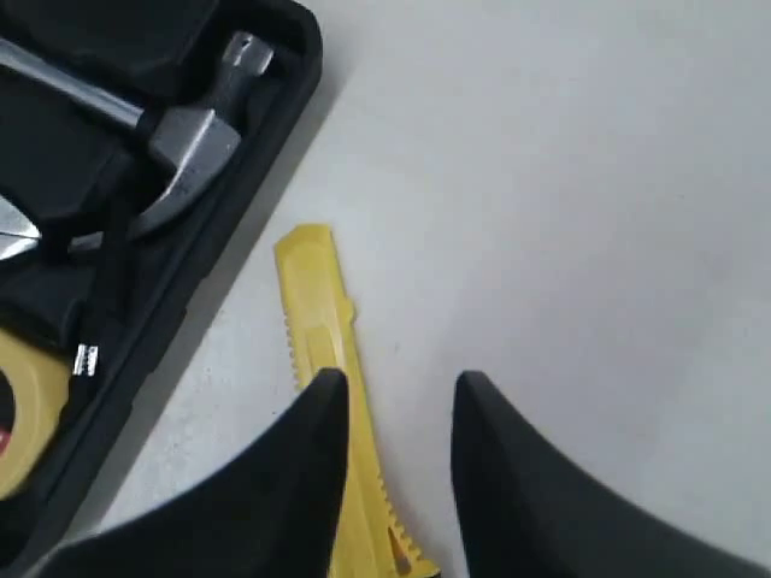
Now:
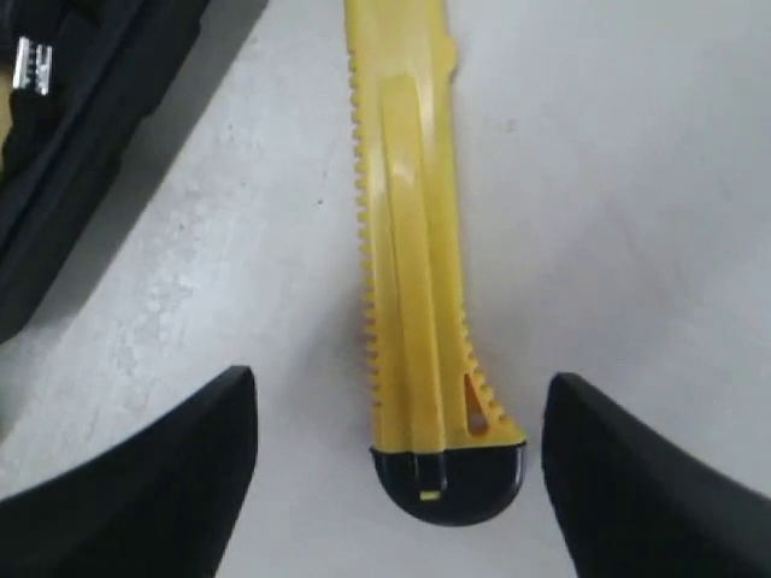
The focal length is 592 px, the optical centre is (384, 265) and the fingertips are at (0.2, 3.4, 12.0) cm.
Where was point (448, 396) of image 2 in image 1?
[378, 546]
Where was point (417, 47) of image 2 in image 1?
[327, 309]
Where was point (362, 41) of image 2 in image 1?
[292, 306]
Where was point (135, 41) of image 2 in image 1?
[147, 331]
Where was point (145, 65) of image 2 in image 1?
[152, 343]
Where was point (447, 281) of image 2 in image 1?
[366, 459]
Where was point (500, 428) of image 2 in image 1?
[420, 565]
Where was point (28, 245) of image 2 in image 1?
[74, 474]
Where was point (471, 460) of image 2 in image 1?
out of view
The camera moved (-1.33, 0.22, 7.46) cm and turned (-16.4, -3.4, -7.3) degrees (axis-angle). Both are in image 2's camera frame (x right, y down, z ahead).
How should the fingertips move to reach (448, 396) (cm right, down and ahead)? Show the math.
Match in image 1: (378, 546)
Lens distortion: small
Corrected for the turn = (378, 546) rotated by (16.4, 3.4, 7.3) degrees = (390, 358)
Parallax in x = 390 - 448 = -58 px
Pixels from centre = 390 - 384 = 6 px
Depth = (focal length * move right - pixels from centre * move ahead) / parallax = (592 * (-1.33) - 6 * 7.46) / (-58) = (-787.36 - 44.76) / (-58) = -832.12 / (-58) = 14.3 cm
Right of the camera = (x - centre x) * depth / focal length = (448 - 384) * 14.3 / 592 = 1.5 cm
Down from the camera = (y - centre y) * depth / focal length = (396 - 265) * 14.3 / 592 = 3.2 cm
From the fingertips = (right, down, depth) - fingertips = (1.5, 3.2, 14.3) - (0.2, 3.4, 12.0) = (1.3, -0.2, 2.3) cm
Between the fingers? no
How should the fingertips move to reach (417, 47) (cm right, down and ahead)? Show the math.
Match in image 1: (327, 309)
Lens distortion: small
Corrected for the turn = (327, 309) rotated by (16.4, 3.4, 7.3) degrees = (367, 133)
Parallax in y = 133 - 47 = 86 px
Pixels from centre = 133 - 265 = -132 px
Depth = (focal length * move down - pixels from centre * move ahead) / parallax = (592 * 0.22 - (-132) * 7.46) / 86 = (130.24 - (-984.72)) / 86 = 1114.96 / 86 = 13.0 cm
Right of the camera = (x - centre x) * depth / focal length = (417 - 384) * 13.0 / 592 = 0.7 cm
Down from the camera = (y - centre y) * depth / focal length = (47 - 265) * 13.0 / 592 = -4.8 cm
From the fingertips = (right, down, depth) - fingertips = (0.7, -4.8, 13.0) - (0.2, 3.4, 12.0) = (0.5, -8.2, 1.0) cm
Between the fingers? no
